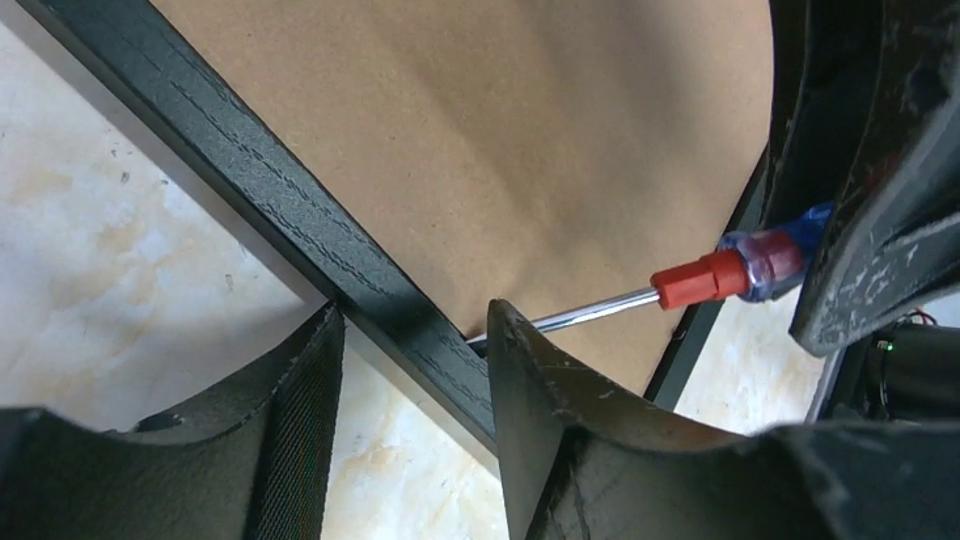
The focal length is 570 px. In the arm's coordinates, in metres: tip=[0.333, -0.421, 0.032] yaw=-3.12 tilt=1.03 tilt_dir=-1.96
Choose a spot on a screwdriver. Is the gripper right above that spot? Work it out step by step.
Screwdriver: pixel (757, 266)
Where the gripper would land: (407, 313)
Offset right in the image ≈ 0.080 m
Offset up in the image ≈ 0.012 m
Image right, in the arm's axes = (cos(yaw), sin(yaw)) = (cos(-3.12), sin(-3.12)) = (-1.000, -0.022)
Image up, in the arm's axes = (-sin(yaw), cos(yaw)) = (0.022, -1.000)
Move = offset right · image right + offset up · image up = 0.080 · (-1.000, -0.022) + 0.012 · (0.022, -1.000) = (-0.080, -0.014) m
Target = tip + move = (0.333, -0.421) + (-0.080, -0.014) = (0.253, -0.435) m
Length of the move = √((-0.080)² + (-0.014)²) = 0.081 m
Lined up (within 0.02 m)? 0.081 ≥ 0.02, so no
